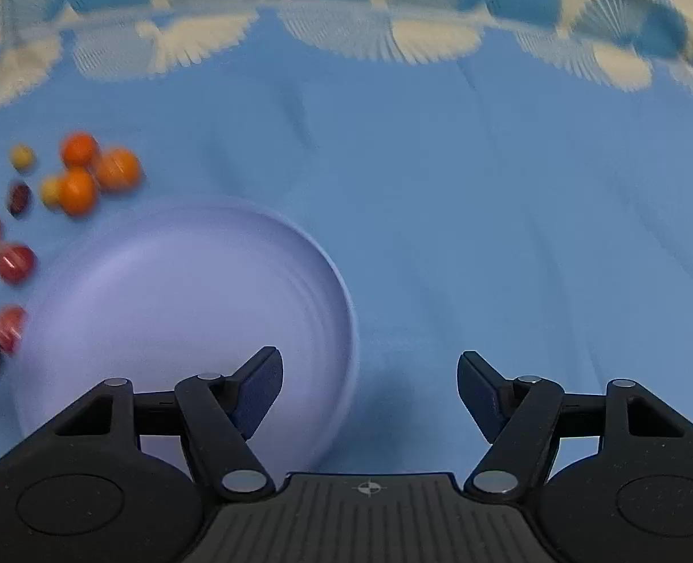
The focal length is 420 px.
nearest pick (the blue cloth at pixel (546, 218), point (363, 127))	the blue cloth at pixel (546, 218)
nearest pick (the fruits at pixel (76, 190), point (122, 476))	point (122, 476)
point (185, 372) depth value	22.0 cm
